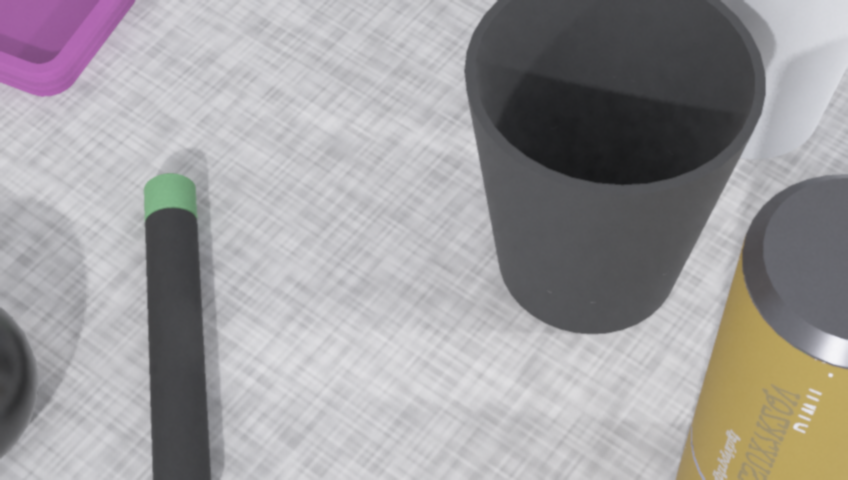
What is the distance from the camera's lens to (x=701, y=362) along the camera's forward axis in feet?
1.631

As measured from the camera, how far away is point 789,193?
37.0cm

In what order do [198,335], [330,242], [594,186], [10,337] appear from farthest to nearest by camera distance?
[330,242], [198,335], [10,337], [594,186]

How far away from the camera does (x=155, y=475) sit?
1.515 ft

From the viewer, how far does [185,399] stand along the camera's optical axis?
47.2cm

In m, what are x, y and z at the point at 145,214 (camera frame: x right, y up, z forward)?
(-0.090, 0.008, 0.515)

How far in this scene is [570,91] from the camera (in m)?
0.498

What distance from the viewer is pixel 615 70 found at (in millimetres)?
492

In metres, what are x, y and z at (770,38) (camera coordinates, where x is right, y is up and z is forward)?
(0.104, 0.061, 0.481)

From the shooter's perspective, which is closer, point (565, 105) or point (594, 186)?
point (594, 186)

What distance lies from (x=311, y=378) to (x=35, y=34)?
0.173 m

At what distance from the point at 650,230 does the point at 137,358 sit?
0.549 feet

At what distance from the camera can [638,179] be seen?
52.1 cm

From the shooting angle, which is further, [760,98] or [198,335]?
[198,335]

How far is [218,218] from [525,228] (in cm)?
12.1

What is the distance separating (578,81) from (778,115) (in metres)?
0.071

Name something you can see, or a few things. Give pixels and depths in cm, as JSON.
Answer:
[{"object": "cup", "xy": [606, 127], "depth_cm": 51.0}]

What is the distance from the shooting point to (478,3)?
58.2cm
